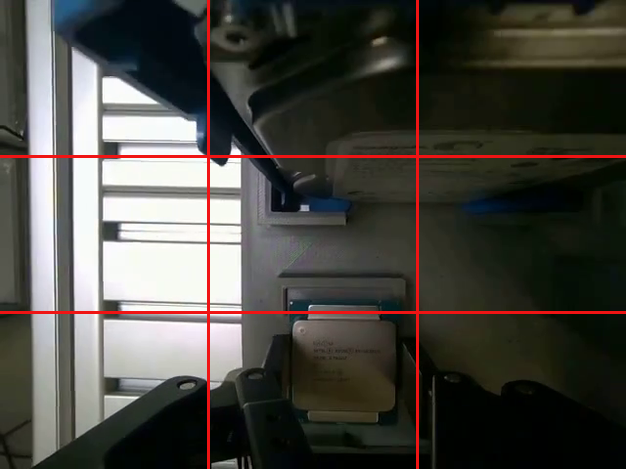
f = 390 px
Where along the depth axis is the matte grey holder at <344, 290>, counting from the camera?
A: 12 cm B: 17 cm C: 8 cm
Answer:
B
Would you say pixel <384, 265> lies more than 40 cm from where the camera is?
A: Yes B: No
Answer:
B
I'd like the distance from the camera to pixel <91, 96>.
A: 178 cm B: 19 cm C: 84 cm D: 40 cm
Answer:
B
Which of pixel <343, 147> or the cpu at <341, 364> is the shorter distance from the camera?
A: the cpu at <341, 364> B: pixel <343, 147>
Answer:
B
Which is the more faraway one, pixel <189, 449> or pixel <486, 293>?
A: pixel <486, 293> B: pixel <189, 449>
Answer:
A
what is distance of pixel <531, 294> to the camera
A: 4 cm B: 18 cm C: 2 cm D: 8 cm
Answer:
B
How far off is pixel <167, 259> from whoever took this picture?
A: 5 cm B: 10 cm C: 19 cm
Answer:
C
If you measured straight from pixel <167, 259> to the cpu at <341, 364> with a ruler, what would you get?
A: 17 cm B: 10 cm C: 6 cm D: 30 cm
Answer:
B
